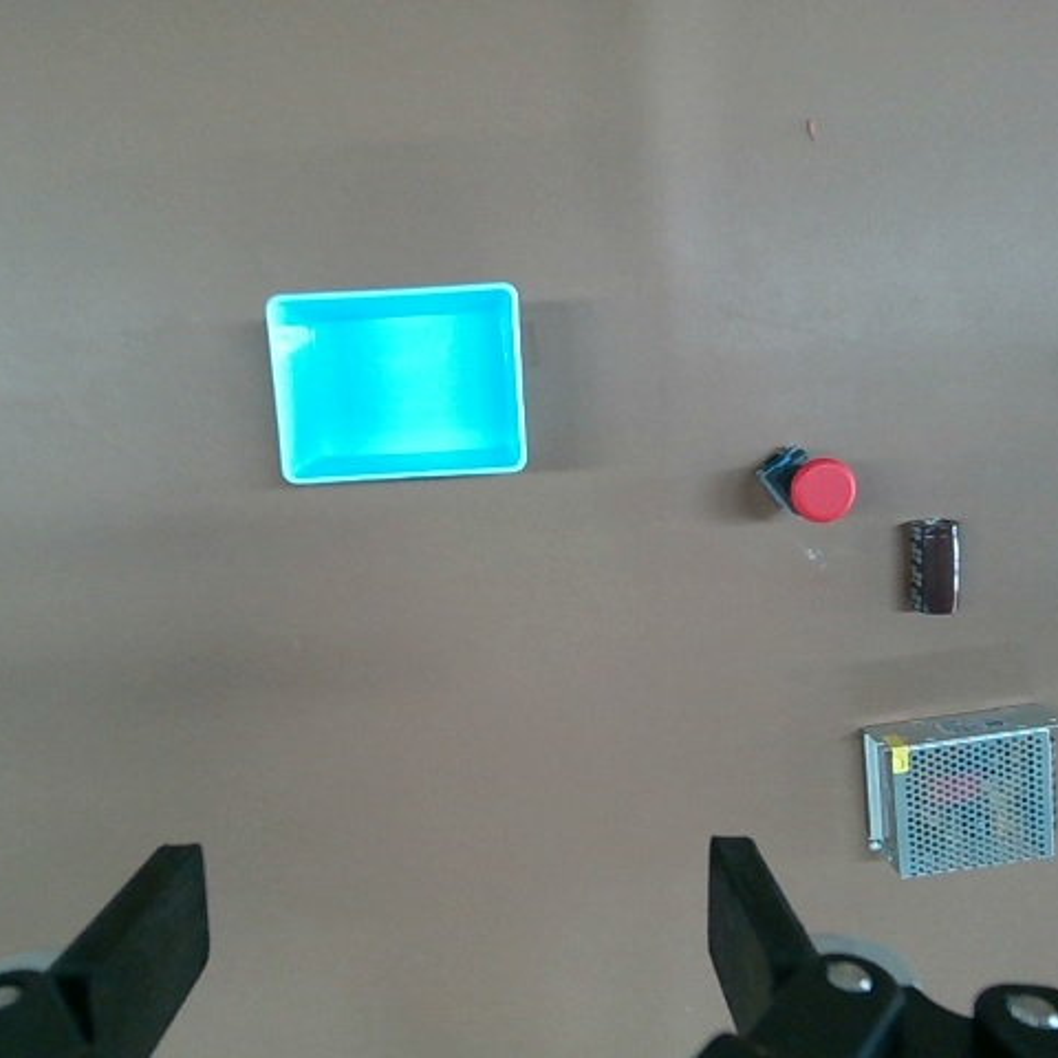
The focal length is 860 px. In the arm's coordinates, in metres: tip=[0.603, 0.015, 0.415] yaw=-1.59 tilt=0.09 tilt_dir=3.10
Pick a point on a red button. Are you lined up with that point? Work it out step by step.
Red button: pixel (825, 483)
Going straight down, the gripper lands at: (501, 518)
Gap right in the picture ≈ 0.193 m
Gap up in the picture ≈ 0.029 m
Picture right, in the arm's axes = (cos(yaw), sin(yaw)) = (cos(-1.59), sin(-1.59)) = (-0.019, -1.000)
Picture up, in the arm's axes = (-sin(yaw), cos(yaw)) = (1.000, -0.019)
Move = gap right × picture right + gap up × picture up = 0.193 × (-0.019, -1.000) + 0.029 × (1.000, -0.019) = (0.025, -0.194) m
Target = tip + move = (0.603, 0.015) + (0.025, -0.194) = (0.628, -0.179) m
Length of the move = √(0.025² + (-0.194)²) = 0.196 m
Lined up (within 0.02 m)? 0.196 ≥ 0.02, so no
